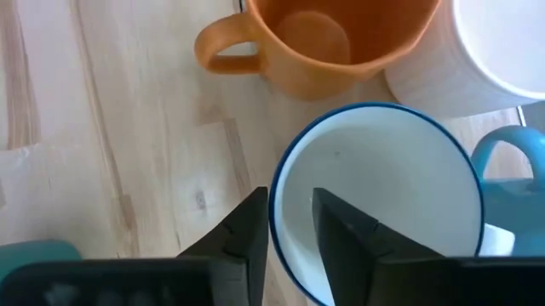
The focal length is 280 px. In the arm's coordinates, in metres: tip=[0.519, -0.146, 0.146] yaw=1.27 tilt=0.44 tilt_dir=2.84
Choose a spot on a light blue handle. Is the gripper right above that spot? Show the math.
Light blue handle: pixel (513, 134)
Going straight down, the gripper lands at: (282, 185)
Gap right in the picture ≈ 0.114 m
Gap up in the picture ≈ 0.030 m
Picture right, in the arm's axes = (cos(yaw), sin(yaw)) = (cos(1.27), sin(1.27)) = (0.296, 0.955)
Picture up, in the arm's axes = (-sin(yaw), cos(yaw)) = (-0.955, 0.296)
Move = gap right × picture right + gap up × picture up = 0.114 × (0.296, 0.955) + 0.030 × (-0.955, 0.296) = (0.005, 0.118) m
New position = tip + move = (0.519, -0.146) + (0.005, 0.118) = (0.524, -0.028) m
Length of the move = √(0.005² + 0.118²) = 0.118 m
Lined up (within 0.02 m)? 0.118 ≥ 0.02, so no
